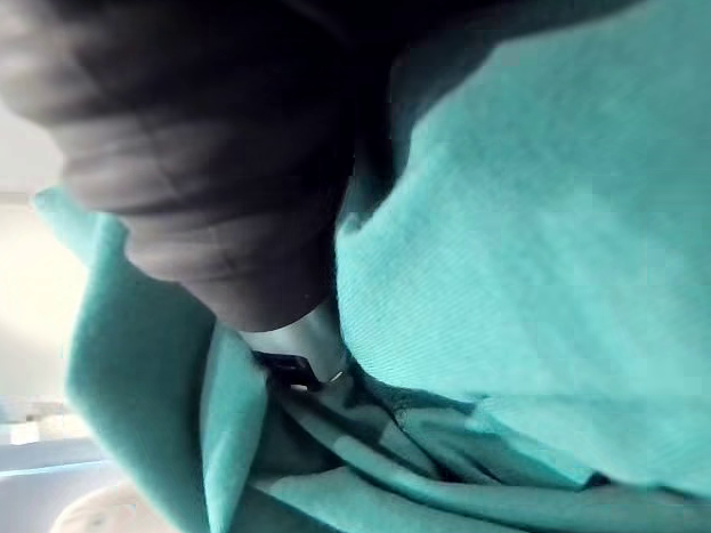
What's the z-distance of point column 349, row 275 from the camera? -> Roughly 2.6 in.
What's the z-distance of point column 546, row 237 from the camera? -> Roughly 1.8 in.
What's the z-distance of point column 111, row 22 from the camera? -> Roughly 1.5 in.
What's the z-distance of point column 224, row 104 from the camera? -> Roughly 2.0 in.
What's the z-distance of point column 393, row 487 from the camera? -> Roughly 3.0 in.
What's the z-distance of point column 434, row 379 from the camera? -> Roughly 2.5 in.
